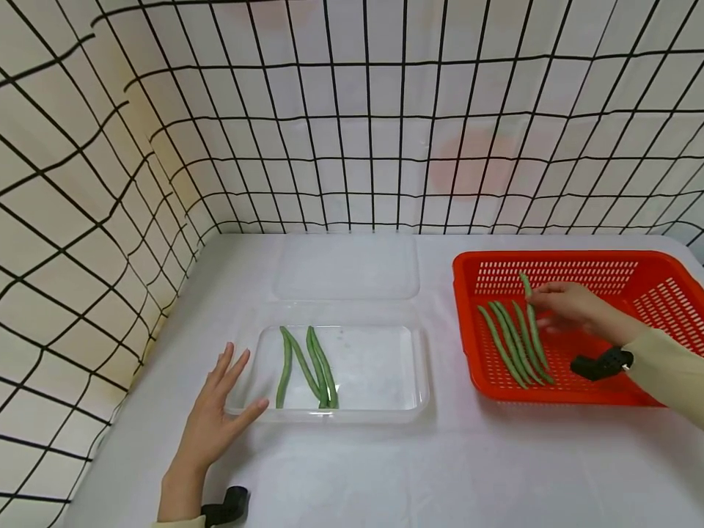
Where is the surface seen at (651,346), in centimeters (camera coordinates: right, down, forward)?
(31.2, 9.5, 36.3)

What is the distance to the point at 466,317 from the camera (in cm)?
50.4

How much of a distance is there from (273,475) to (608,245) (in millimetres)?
744

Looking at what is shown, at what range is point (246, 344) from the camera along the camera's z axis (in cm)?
61.0

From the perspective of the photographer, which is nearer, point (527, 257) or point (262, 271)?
point (527, 257)

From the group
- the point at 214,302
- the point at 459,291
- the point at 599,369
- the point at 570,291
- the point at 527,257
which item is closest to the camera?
the point at 599,369

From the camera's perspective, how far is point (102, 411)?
0.506 meters

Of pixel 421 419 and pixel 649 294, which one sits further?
pixel 649 294

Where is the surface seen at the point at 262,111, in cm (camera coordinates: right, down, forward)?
(-14.7, -27.9, 58.7)

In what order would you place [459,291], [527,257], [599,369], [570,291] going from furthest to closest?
[527,257] > [459,291] > [570,291] > [599,369]

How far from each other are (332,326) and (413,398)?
0.189 metres

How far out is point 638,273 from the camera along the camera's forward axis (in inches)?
22.68

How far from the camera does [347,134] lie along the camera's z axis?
0.615m

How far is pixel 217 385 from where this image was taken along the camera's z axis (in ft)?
1.559

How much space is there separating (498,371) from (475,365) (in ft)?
0.418

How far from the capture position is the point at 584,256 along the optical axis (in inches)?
23.09

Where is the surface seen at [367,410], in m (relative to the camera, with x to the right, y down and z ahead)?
(0.024, 0.243, 0.526)

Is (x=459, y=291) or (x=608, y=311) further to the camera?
(x=459, y=291)

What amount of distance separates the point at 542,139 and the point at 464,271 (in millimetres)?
272

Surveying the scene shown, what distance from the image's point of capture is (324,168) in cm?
67.2

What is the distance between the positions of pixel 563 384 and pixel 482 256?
246 millimetres

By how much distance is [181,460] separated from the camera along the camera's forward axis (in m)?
0.420

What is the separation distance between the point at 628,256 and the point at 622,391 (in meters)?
0.261
